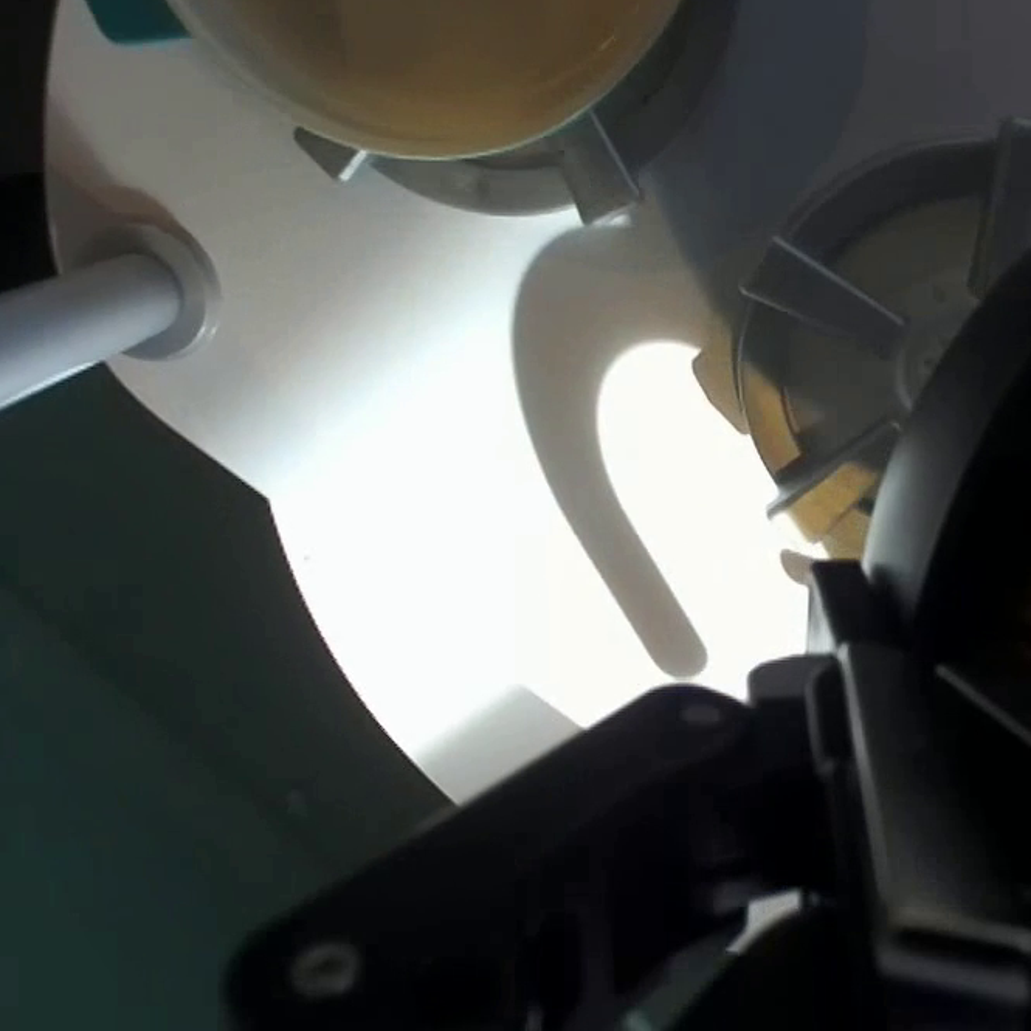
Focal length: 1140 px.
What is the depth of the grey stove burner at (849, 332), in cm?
32.1
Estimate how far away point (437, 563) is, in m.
0.372
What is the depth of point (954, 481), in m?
0.134
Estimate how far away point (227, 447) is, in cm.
35.6
